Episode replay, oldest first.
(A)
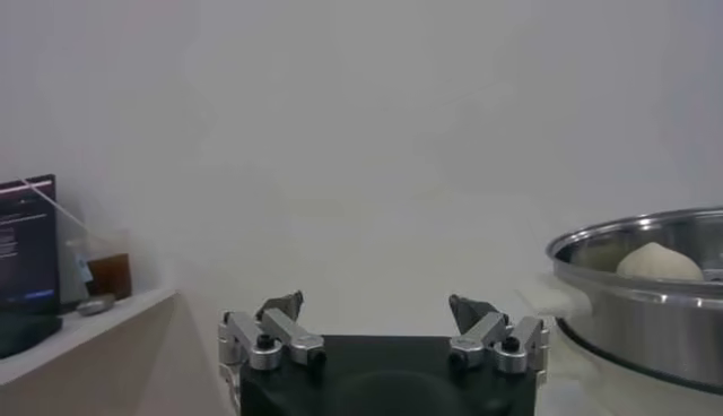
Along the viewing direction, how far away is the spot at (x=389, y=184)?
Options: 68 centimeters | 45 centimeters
68 centimeters
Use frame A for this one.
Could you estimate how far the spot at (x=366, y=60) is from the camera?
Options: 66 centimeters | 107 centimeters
66 centimeters
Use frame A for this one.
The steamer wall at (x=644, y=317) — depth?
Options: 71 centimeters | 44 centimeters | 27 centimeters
27 centimeters
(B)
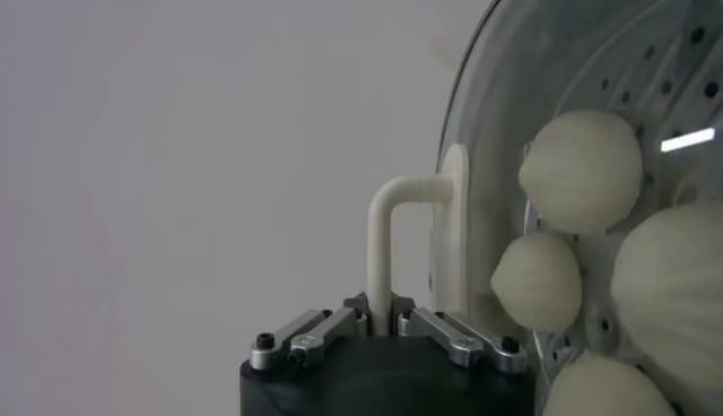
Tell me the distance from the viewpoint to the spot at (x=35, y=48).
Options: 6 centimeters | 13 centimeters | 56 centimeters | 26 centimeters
56 centimeters
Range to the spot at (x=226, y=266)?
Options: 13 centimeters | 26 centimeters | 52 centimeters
52 centimeters
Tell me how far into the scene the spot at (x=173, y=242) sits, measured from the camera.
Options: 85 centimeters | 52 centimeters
52 centimeters
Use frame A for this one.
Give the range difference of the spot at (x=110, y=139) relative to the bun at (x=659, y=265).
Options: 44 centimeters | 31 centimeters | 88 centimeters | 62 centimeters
31 centimeters
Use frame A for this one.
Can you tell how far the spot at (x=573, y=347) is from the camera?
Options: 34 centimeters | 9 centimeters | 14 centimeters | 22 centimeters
34 centimeters
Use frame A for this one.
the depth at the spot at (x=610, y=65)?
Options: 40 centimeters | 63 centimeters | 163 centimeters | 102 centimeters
63 centimeters
